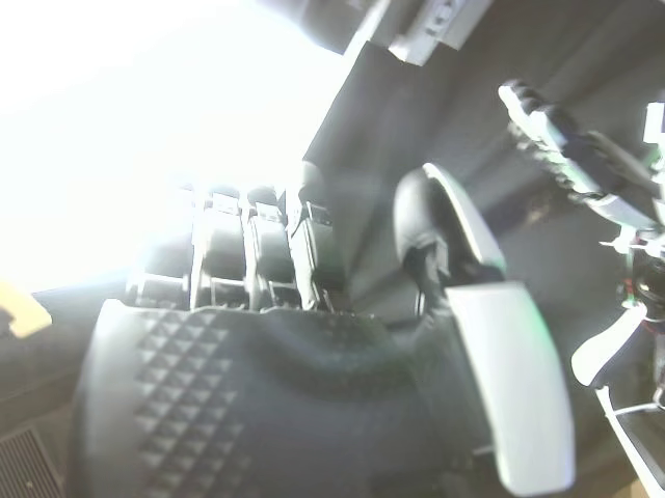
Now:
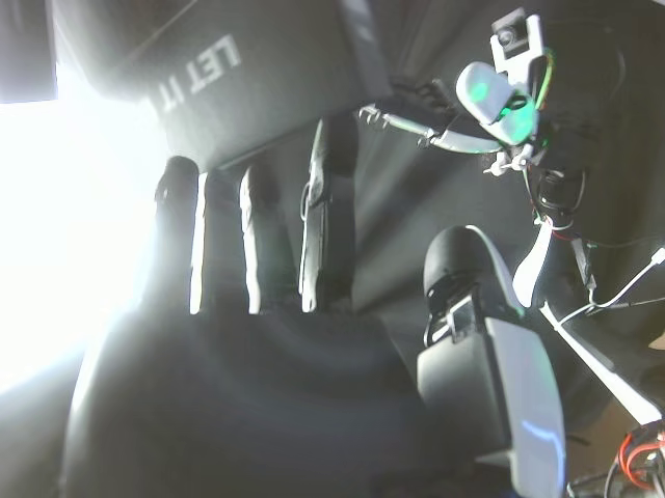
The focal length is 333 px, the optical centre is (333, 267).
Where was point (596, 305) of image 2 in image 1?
[660, 406]
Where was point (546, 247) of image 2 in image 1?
[628, 333]
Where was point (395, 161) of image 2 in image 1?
[485, 188]
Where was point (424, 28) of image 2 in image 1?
[572, 65]
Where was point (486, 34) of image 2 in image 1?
[635, 95]
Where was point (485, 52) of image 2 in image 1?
[626, 112]
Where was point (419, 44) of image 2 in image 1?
[560, 79]
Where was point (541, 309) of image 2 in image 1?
[598, 391]
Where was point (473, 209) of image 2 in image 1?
[546, 263]
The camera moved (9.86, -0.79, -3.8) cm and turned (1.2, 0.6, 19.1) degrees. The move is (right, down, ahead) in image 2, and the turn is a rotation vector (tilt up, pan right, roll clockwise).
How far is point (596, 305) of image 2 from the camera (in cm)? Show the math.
Same point in image 1: (660, 406)
Lens distortion: too large to triangulate
Estimated depth ≈ 47.5 cm
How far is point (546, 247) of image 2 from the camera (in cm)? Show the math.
Same point in image 1: (628, 333)
Lens distortion: too large to triangulate
Estimated depth ≈ 46.9 cm
